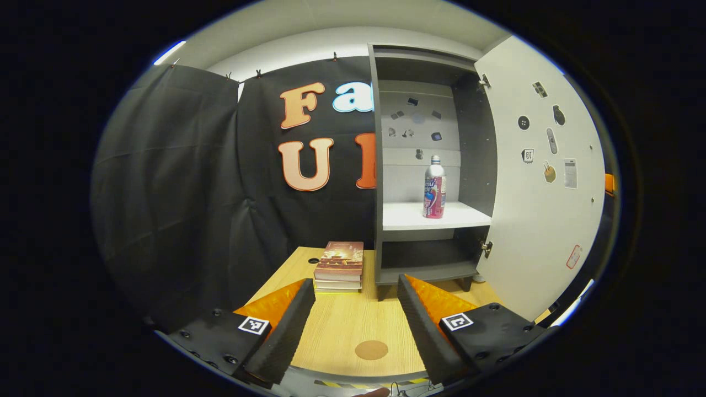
**Find the distance between the bottle located at column 434, row 180 and the camera.**
43 centimetres.

**How far off is point column 297, row 81 from whoever took this picture?**
79 centimetres.

**Order point column 493, row 215 and point column 336, row 235 by distance to the camera: which is closest?**
Point column 493, row 215.

**Not the pixel distance, the real one: how far is point column 463, row 214 from the bottle located at column 434, row 180?**
18 centimetres.

**Is point column 479, row 100 located more distant from the camera compared to point column 254, row 311? Answer yes or no.**
Yes.

